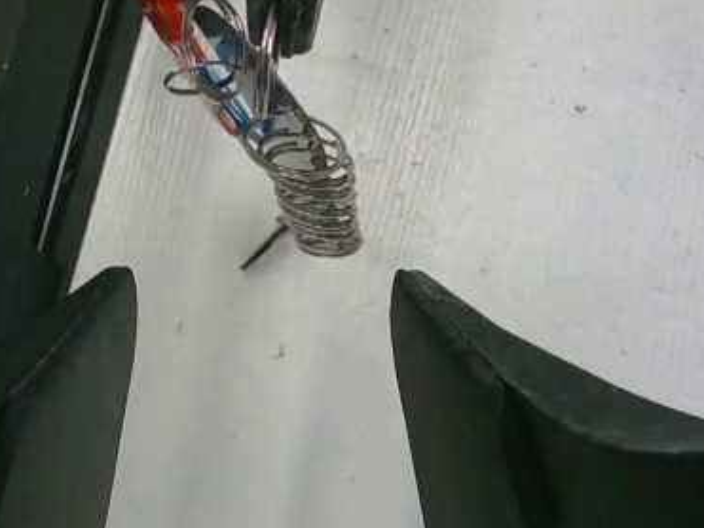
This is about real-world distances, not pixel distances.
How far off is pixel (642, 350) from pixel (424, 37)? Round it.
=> ~19 cm.
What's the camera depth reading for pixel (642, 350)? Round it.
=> ~38 cm.
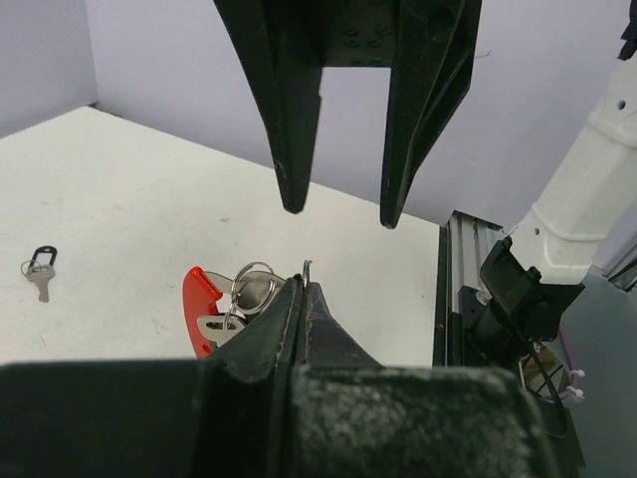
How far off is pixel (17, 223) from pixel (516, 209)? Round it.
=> ~75 cm.
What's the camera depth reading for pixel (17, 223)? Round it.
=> ~47 cm.
